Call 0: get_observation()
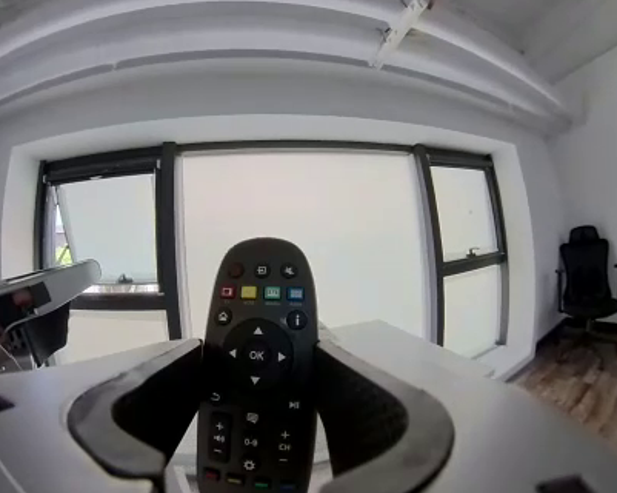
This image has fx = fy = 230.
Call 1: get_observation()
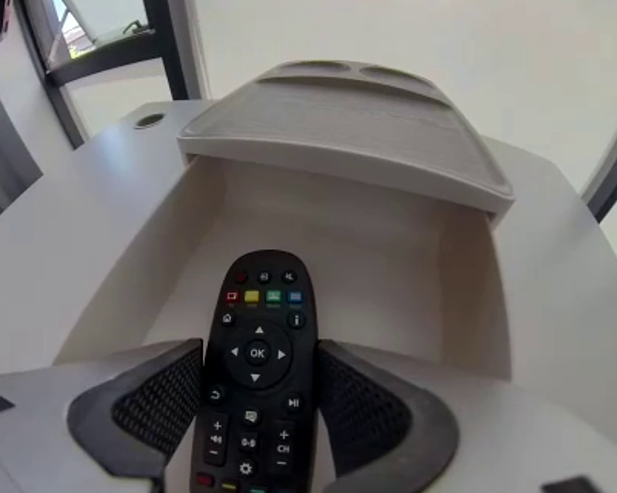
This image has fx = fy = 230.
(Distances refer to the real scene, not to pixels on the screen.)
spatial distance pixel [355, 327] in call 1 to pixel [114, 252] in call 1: 20.9 centimetres
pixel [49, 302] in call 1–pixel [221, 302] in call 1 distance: 17.3 centimetres
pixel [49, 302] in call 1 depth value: 12.0 centimetres
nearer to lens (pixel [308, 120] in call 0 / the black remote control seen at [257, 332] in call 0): The black remote control seen at [257, 332] in call 0
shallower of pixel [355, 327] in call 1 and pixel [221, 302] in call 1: Pixel [221, 302] in call 1
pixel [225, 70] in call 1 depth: 62.6 centimetres
